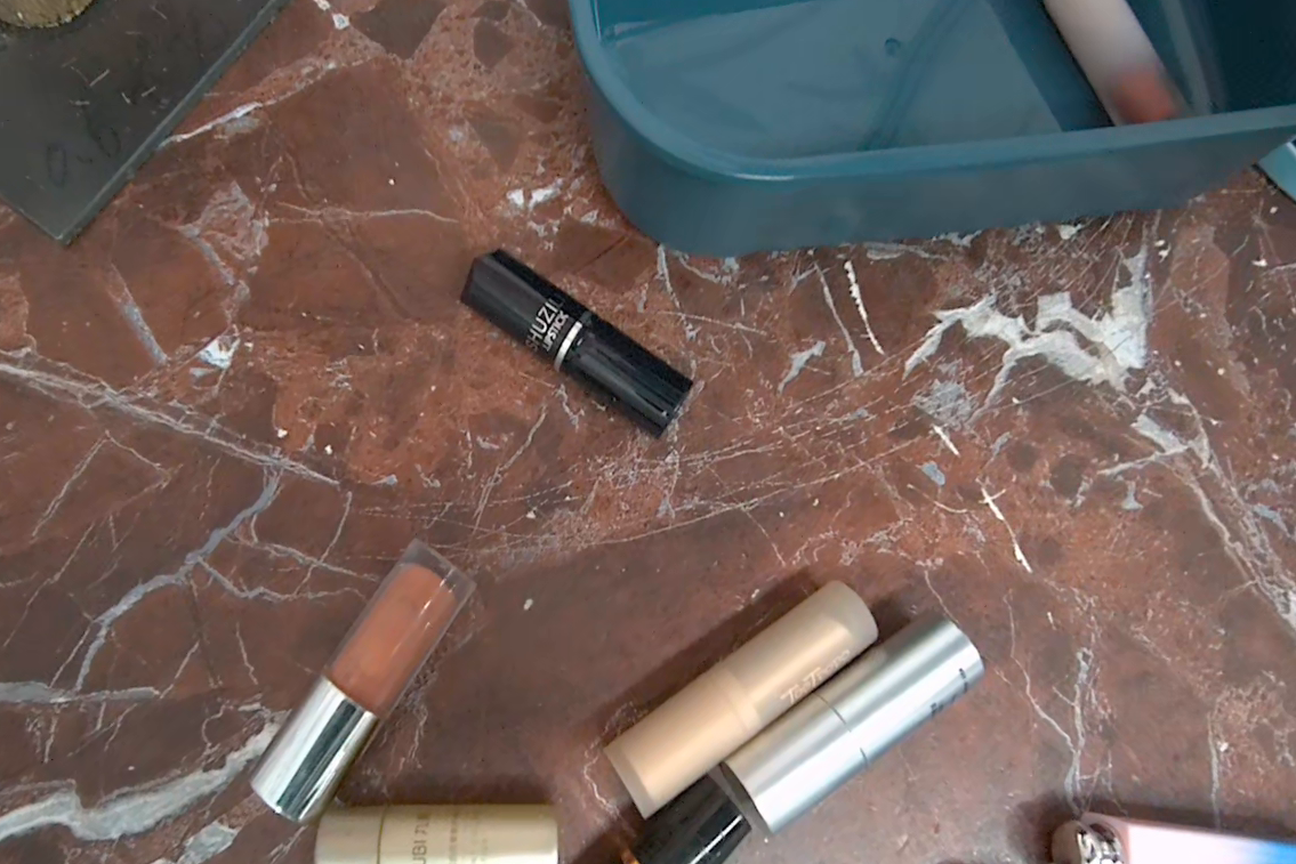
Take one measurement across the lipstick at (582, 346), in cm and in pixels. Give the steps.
Actual span ≈ 7.5 cm
Edges: (471, 268), (677, 412)
Span in pixels = sqrt((677 - 471)^2 + (412 - 268)^2) = 251 px
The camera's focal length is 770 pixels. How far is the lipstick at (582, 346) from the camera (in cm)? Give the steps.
Depth = focal length * actual span / span in pixels = 770 * 7.5 / 251 = 23.0 cm
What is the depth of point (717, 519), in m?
0.24
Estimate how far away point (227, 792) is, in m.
0.22
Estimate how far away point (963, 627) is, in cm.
23.6
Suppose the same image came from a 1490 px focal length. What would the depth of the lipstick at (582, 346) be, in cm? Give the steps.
Depth = focal length * actual span / span in pixels = 1490 * 7.5 / 251 = 44.5 cm
